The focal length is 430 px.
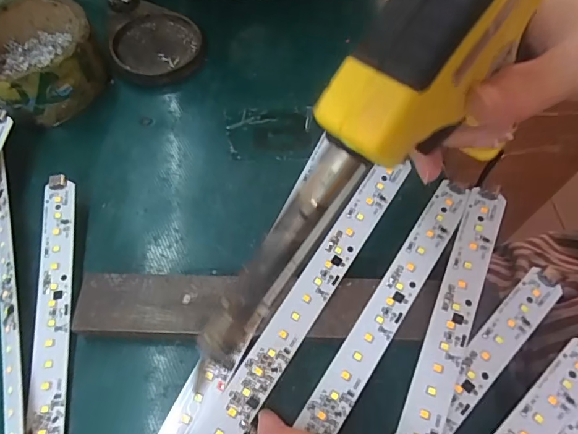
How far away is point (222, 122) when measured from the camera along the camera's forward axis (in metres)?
0.292

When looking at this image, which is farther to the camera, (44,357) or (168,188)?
(168,188)

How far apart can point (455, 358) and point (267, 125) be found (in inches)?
7.02

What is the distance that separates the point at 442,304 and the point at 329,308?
54 millimetres

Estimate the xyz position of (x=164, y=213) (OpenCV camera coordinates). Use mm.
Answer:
(-75, -2, 258)

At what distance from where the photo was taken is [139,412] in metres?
0.211

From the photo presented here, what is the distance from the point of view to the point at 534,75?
0.155 meters

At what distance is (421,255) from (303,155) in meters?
0.101

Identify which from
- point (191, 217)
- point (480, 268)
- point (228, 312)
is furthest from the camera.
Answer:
point (191, 217)

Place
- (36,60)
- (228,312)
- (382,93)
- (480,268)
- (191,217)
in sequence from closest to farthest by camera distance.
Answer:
(382,93) → (228,312) → (480,268) → (191,217) → (36,60)

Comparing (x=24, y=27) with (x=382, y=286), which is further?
(x=24, y=27)

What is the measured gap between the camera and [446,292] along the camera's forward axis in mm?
212

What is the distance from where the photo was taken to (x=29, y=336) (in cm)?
21.9

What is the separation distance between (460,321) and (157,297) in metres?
0.147

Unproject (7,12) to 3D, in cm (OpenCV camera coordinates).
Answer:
(-19.8, -14.3, 29.1)

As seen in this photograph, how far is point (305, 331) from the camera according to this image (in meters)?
0.212

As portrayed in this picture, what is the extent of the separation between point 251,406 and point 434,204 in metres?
0.133

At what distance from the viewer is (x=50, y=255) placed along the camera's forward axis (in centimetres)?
23.6

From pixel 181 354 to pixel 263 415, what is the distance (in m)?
0.052

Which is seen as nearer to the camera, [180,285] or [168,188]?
[180,285]

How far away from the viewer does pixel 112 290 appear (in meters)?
0.223

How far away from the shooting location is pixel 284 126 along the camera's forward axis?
290 mm

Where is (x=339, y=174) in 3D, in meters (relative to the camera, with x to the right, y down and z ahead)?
(0.016, -0.014, 0.139)
